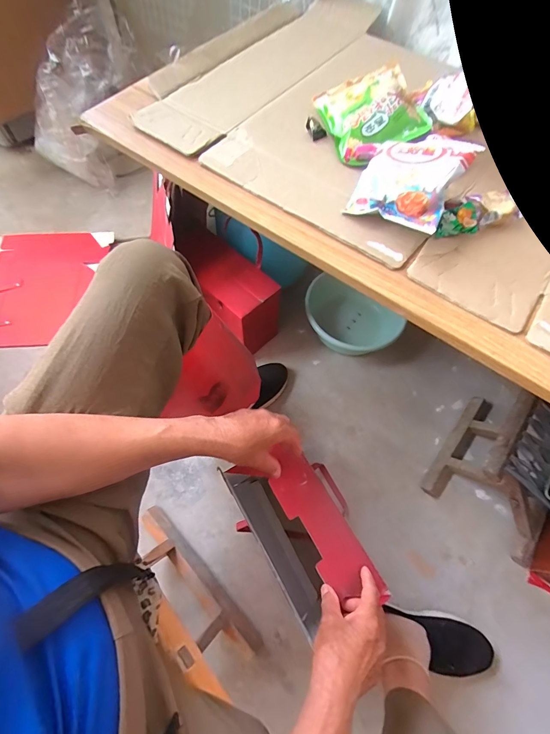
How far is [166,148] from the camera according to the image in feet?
1.698

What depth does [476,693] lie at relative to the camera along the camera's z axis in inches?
23.57

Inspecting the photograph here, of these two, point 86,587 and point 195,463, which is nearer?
point 86,587

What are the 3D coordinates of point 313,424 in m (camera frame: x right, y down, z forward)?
(0.090, 0.134, 0.802)

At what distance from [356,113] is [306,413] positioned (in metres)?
0.574

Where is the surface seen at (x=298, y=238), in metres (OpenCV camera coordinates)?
(0.030, -0.160, 0.427)

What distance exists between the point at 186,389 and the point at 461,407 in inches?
26.00

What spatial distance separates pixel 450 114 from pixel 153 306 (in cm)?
46.6

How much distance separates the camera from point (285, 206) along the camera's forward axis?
446mm

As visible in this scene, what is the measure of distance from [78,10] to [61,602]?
138.1cm

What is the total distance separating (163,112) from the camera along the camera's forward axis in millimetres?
535

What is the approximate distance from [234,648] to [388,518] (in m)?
0.372

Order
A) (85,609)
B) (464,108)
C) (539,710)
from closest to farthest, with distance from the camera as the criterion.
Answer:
1. (85,609)
2. (464,108)
3. (539,710)

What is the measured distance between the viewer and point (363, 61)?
658 millimetres

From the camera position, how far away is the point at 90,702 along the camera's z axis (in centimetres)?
23.1

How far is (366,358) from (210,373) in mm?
468

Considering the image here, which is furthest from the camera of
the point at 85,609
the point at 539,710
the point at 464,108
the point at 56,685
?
the point at 539,710

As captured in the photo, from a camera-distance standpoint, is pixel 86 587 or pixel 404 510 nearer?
pixel 86 587

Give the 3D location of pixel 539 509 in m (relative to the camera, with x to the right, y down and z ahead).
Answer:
(0.540, 0.290, 0.702)

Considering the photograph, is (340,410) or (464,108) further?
(340,410)

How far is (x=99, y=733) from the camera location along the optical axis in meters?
0.227

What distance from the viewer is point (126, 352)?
1.233ft

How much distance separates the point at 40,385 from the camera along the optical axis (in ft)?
1.140
